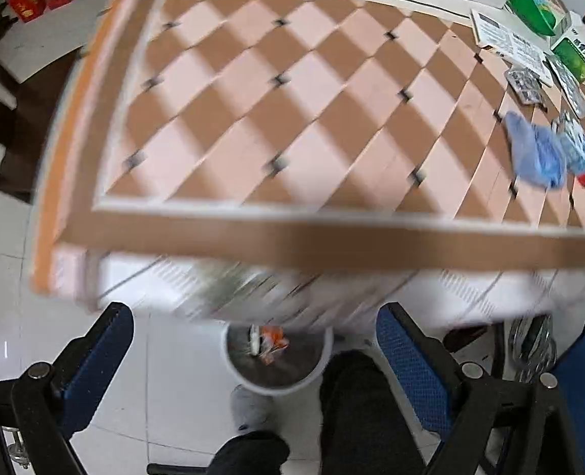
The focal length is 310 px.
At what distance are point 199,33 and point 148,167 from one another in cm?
15.5

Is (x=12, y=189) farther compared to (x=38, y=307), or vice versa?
(x=38, y=307)

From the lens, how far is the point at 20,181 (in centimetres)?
53.4

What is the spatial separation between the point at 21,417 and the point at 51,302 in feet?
3.844

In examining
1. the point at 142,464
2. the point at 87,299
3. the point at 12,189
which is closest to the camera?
the point at 87,299

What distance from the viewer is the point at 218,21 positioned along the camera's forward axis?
0.261 metres

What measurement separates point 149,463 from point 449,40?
4.481 ft

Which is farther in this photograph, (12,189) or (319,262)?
(12,189)

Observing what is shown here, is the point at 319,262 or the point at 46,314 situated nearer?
the point at 319,262

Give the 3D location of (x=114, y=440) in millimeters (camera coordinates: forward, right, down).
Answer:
(818, -610, 765)

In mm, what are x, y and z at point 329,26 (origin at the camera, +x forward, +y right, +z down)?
(269, 45, -217)

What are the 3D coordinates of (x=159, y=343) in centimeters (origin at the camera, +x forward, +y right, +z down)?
(89.2, -41.6, 34.9)

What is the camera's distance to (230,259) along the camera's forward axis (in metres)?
0.225

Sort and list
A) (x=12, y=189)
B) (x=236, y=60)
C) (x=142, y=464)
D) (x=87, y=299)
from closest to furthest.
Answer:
(x=87, y=299)
(x=236, y=60)
(x=12, y=189)
(x=142, y=464)

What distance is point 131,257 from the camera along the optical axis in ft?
0.718

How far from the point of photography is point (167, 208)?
22.7 cm

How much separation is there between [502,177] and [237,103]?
0.868 ft

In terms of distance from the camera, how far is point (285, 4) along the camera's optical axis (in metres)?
0.271

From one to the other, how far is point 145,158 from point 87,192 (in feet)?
0.202

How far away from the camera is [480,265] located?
0.787ft

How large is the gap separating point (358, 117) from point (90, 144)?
243mm

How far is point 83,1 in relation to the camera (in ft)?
3.541

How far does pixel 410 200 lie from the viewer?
0.243 meters
